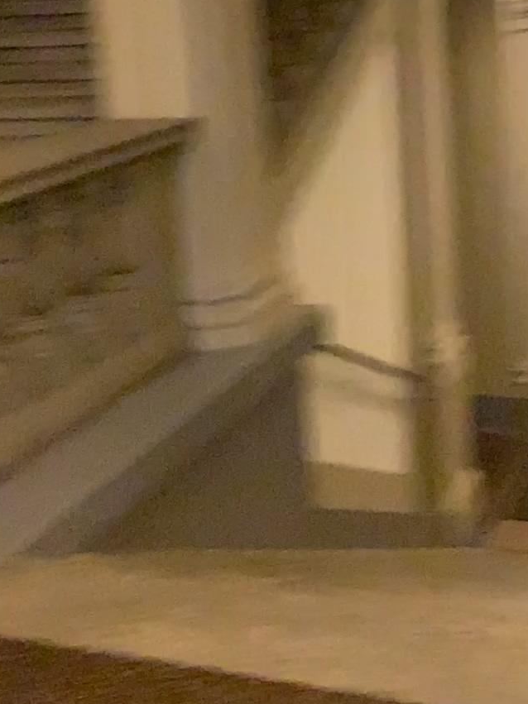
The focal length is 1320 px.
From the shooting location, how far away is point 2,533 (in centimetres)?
359

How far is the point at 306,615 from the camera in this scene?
3000 millimetres

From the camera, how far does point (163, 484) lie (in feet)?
15.1

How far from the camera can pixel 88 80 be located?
482 cm

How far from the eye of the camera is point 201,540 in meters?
4.26

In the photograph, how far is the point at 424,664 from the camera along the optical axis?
276 cm

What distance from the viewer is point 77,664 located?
2866mm
